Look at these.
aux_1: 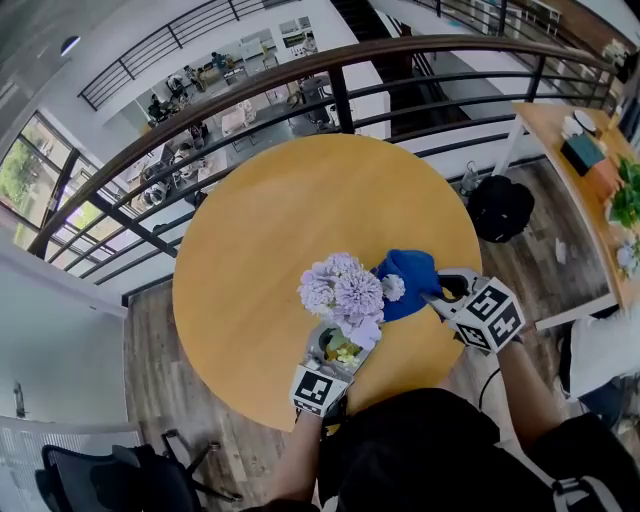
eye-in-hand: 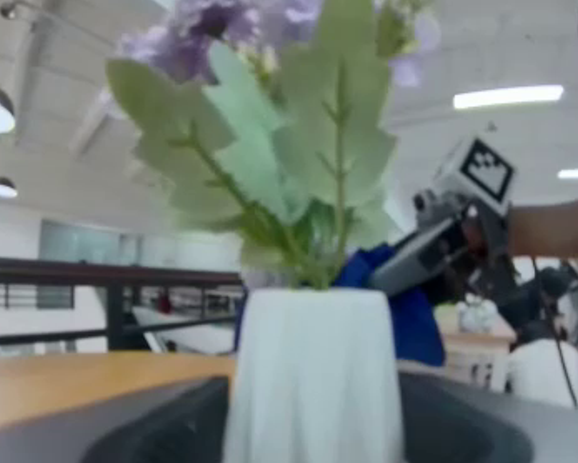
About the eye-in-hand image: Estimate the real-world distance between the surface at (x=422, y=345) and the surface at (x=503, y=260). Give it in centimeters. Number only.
11.6

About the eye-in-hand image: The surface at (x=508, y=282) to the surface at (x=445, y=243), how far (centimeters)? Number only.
8.3

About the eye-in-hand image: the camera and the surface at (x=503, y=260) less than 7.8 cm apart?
nope

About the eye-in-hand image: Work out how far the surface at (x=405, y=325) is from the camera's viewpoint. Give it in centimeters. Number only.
20.1

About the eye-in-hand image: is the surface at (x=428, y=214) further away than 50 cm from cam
nope

